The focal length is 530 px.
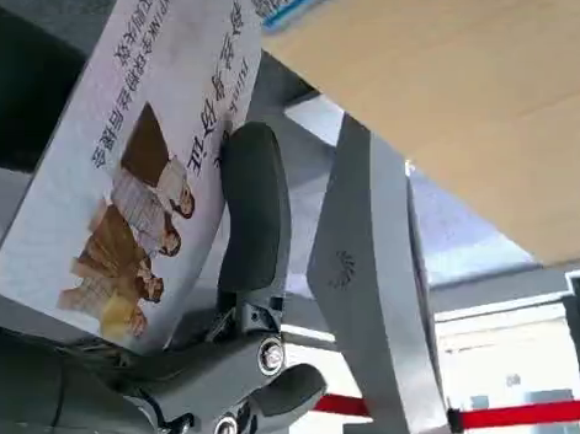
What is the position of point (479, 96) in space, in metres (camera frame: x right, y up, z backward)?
(0.093, 0.060, -0.279)

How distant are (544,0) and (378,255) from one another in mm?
1042

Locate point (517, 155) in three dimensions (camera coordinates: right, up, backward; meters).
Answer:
(0.137, 0.037, -0.341)

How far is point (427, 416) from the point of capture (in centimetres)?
117.3

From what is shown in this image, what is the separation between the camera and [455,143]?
32.1 cm

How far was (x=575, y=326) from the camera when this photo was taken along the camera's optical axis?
3123mm

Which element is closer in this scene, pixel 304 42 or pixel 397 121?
pixel 304 42

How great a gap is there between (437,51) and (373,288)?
39.29 inches

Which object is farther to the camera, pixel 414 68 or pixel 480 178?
pixel 480 178

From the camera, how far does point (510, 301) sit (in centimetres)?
302.5

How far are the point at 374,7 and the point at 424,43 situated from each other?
3.4 centimetres

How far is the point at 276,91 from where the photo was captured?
4.823 feet

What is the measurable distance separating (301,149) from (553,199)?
136.0 cm

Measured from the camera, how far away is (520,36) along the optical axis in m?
0.242

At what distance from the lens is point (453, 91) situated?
0.273 m

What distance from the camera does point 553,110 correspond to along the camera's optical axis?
0.299 meters

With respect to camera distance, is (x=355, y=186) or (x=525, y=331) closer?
(x=355, y=186)
